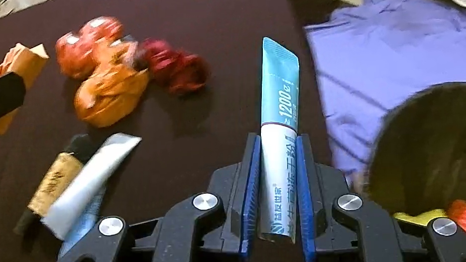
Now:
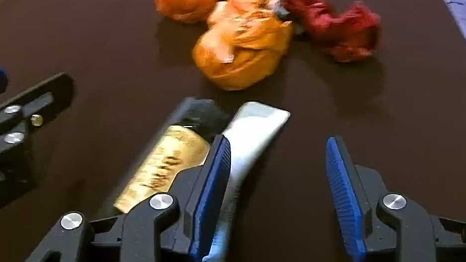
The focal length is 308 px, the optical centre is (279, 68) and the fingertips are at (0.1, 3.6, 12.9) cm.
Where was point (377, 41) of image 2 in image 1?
[207, 75]
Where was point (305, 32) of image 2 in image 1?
[153, 76]
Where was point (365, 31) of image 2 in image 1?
[186, 70]
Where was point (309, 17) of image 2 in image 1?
[153, 64]
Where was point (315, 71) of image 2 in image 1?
[161, 105]
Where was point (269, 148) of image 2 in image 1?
[122, 165]
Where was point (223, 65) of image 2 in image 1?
[89, 110]
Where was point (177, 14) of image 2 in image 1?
[74, 73]
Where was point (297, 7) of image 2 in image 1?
[148, 57]
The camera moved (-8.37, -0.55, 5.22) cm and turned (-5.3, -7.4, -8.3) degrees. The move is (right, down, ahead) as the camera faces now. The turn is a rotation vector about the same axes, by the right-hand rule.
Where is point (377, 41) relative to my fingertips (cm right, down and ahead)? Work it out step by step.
Same point in image 1: (207, 75)
Lens distortion: small
Corrected for the turn = (207, 75) rotated by (5.3, 7.4, 8.3) degrees = (249, 39)
Disparity in x = 249 - 377 = -128 px
Pixels from centre = 249 - 279 = -30 px
Depth = (focal length × move right - pixels from centre × move ahead) / disparity = (308 × (-8.37) - (-30) × 5.22) / (-128) = (-2577.96 - (-156.6)) / (-128) = -2421.36 / (-128) = 18.9 cm
Right of the camera ≈ 6.2 cm
Down from the camera ≈ -1.8 cm
Offset = (right, down, depth) - fingertips = (6.2, -1.8, 18.9) - (0.1, 3.6, 12.9) = (6.1, -5.4, 6.0) cm
Between the fingers? no
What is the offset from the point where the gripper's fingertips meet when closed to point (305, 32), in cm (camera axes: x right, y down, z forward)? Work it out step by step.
Same point in image 1: (153, 76)
Lens distortion: too large to triangulate
Estimated depth ≈ 19.8 cm
Right of the camera = (x - centre x) × depth / focal length = (305 - 279) × 19.8 / 308 = 1.7 cm
Down from the camera = (y - centre y) × depth / focal length = (32 - 68) × 19.8 / 308 = -2.3 cm
Offset = (right, down, depth) - fingertips = (1.7, -2.3, 19.8) - (0.1, 3.6, 12.9) = (1.6, -5.9, 6.9) cm
Between the fingers? no
